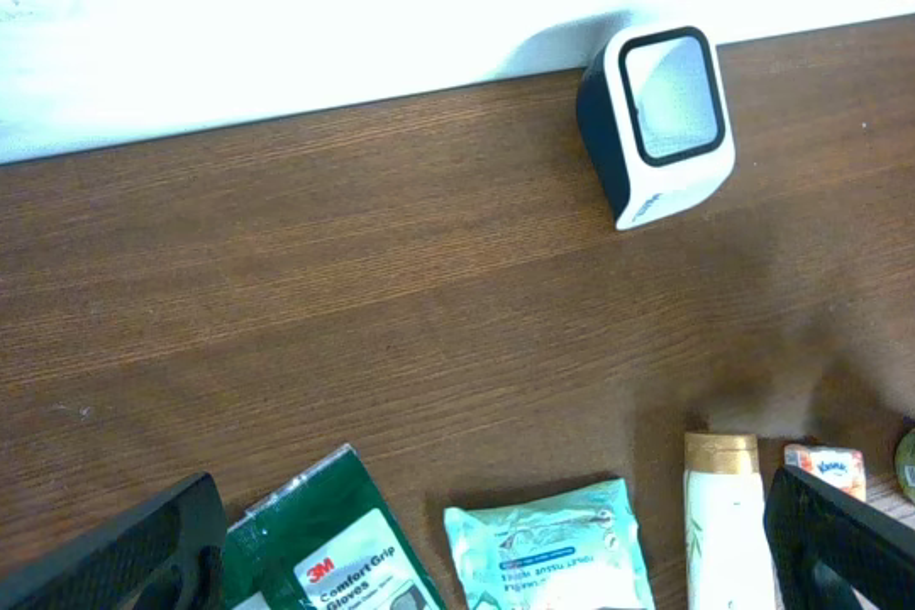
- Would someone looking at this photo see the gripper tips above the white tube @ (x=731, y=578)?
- Yes.
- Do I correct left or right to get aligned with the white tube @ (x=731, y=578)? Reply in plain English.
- Right!
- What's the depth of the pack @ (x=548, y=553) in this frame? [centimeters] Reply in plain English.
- Depth: 34.0 cm.
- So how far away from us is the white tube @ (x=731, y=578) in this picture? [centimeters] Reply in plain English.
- About 35.6 cm from the camera.
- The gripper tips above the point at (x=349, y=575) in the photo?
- Yes.
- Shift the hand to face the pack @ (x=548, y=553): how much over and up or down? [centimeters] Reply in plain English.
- Correction is 3.1 cm right and 21.5 cm down.
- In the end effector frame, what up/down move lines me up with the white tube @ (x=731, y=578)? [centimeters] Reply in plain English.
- Move 24.4 cm down.
